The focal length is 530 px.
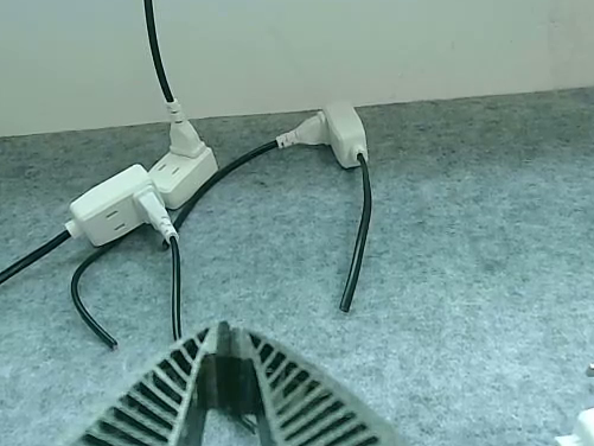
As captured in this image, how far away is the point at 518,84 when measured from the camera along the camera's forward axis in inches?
16.96

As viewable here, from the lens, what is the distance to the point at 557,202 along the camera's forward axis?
320 millimetres

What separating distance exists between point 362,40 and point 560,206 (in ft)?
0.615

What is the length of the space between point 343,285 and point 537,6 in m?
0.266

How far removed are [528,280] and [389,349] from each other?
0.084m

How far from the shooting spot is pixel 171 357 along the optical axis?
102mm

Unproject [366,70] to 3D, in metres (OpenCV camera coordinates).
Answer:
(0.054, -0.119, 0.421)

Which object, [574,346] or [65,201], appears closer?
[574,346]

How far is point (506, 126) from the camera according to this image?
1.290ft

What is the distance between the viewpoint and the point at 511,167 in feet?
1.154

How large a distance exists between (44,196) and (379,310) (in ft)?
0.814

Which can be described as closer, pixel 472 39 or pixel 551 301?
pixel 551 301

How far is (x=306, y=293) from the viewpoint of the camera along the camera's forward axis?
0.277m

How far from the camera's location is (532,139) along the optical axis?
0.377 metres

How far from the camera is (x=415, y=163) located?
36.5 cm

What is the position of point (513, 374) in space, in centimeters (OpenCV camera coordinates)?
(9.2, 6.4, 23.0)

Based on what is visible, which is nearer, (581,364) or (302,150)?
(581,364)

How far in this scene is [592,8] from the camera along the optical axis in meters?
0.397

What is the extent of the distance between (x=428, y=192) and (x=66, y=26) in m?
0.287

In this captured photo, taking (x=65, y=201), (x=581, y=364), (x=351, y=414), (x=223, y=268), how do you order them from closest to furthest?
(x=351, y=414), (x=581, y=364), (x=223, y=268), (x=65, y=201)

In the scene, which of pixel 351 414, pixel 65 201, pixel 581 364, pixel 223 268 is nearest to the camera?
pixel 351 414

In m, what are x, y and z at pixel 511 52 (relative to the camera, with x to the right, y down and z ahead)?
(0.162, -0.129, 0.415)

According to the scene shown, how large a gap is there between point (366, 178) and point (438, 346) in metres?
0.119
